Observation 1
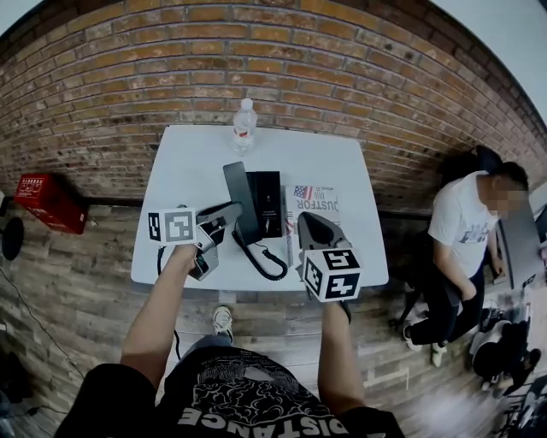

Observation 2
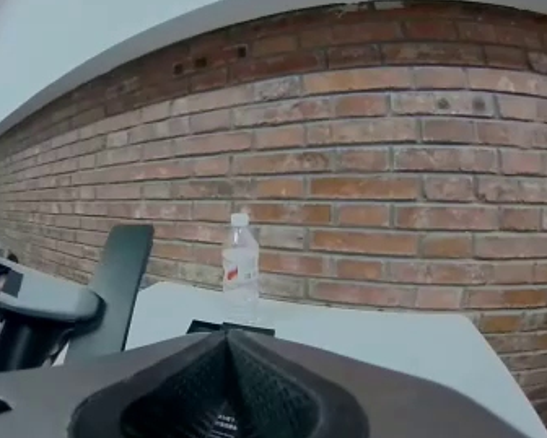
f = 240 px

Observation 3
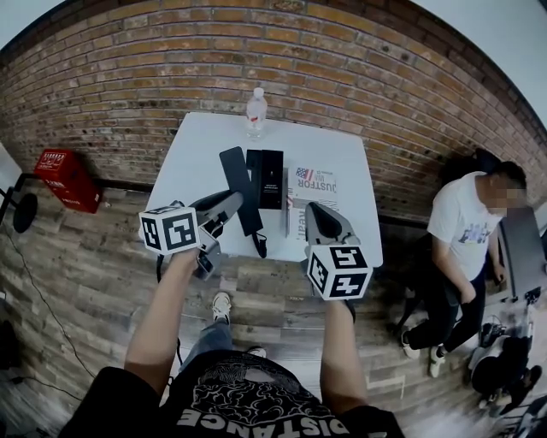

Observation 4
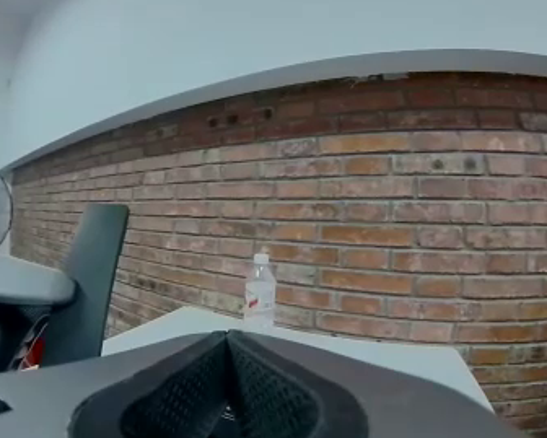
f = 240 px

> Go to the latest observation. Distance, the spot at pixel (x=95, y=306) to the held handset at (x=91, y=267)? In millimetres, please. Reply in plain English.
Approximately 35 millimetres.
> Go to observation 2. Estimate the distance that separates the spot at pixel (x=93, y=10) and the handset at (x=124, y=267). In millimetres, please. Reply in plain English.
~871 millimetres
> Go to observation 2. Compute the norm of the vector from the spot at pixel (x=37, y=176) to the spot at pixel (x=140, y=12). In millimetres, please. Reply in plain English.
Somewhere around 998 millimetres.
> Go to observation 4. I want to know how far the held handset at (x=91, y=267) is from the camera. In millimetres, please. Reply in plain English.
166 millimetres from the camera.
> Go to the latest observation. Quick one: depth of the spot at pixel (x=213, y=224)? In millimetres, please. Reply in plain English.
About 767 millimetres.
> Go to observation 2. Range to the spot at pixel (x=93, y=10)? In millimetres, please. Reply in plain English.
The camera is 493 millimetres from the spot at pixel (x=93, y=10).
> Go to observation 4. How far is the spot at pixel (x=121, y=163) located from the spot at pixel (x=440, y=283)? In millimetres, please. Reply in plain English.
It comes to 1203 millimetres.
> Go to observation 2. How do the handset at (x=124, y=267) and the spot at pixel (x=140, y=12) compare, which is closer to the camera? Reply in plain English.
The handset at (x=124, y=267).
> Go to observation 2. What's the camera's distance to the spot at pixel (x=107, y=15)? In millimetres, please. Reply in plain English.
Roughly 481 millimetres.
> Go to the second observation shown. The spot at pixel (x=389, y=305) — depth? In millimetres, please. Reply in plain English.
I'd estimate 537 millimetres.
